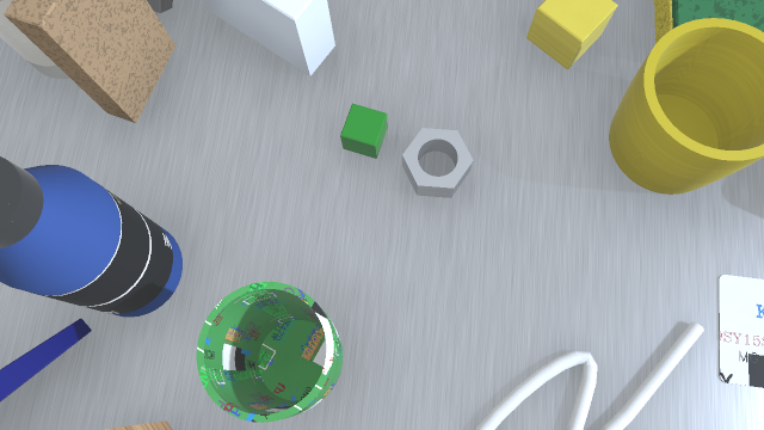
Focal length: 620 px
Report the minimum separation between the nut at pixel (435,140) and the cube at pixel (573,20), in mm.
76
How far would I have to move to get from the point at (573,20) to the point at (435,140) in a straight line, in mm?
96
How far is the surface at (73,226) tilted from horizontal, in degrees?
64
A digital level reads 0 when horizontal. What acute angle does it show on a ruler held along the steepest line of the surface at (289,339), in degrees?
0
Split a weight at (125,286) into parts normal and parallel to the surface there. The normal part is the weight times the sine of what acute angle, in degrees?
0
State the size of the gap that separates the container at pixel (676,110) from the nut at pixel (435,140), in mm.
76
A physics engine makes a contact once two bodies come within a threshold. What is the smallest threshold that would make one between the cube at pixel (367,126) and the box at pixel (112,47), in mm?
115
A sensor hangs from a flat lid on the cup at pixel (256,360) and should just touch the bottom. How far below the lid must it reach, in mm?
78
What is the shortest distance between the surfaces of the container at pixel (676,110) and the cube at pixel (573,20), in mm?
32
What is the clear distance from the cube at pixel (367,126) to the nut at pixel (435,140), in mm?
14
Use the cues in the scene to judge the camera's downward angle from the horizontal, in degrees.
74
